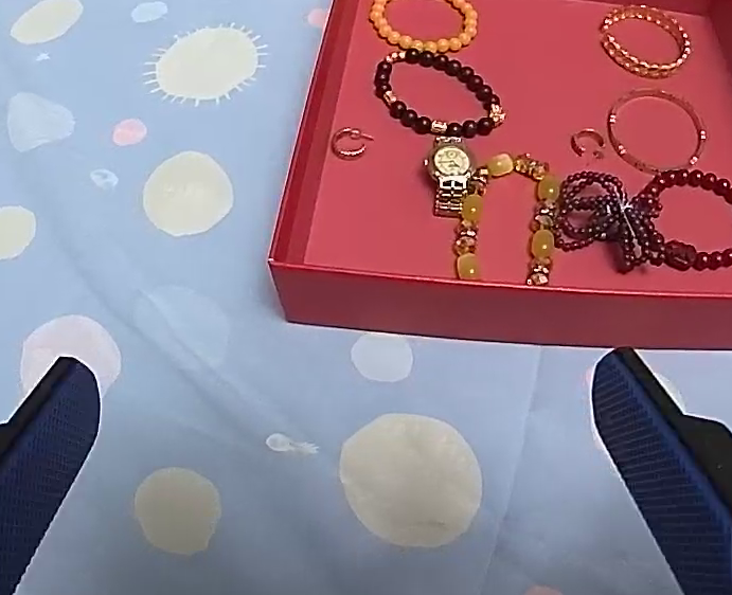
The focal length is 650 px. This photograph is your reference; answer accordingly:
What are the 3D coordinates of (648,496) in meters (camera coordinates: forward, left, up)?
(0.096, -0.045, -0.034)

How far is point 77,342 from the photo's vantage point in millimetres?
262

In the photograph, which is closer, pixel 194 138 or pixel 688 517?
pixel 688 517

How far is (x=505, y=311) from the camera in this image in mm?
236

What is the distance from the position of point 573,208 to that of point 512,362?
78 mm

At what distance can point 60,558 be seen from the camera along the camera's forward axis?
21.7 centimetres

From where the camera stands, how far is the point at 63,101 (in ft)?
1.09

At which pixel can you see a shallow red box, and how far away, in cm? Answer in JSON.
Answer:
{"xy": [563, 312], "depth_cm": 23.2}

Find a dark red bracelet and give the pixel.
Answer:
(711, 215)

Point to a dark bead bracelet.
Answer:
[438,95]

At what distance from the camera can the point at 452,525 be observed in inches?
8.98

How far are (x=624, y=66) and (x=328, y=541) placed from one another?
291 mm

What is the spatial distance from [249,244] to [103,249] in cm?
6.9

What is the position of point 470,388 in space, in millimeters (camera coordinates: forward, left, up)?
(254, -41, -36)

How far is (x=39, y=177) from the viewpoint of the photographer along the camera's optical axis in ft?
0.99

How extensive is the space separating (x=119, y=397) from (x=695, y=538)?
0.22m

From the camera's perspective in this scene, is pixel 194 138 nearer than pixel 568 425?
No

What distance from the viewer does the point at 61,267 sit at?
28.0cm

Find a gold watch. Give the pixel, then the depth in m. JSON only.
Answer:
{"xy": [451, 169], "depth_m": 0.288}

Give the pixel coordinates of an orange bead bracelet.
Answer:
(425, 16)

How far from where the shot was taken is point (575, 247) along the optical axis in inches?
11.08

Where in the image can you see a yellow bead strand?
[468,229]

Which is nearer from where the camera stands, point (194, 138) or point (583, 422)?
point (583, 422)
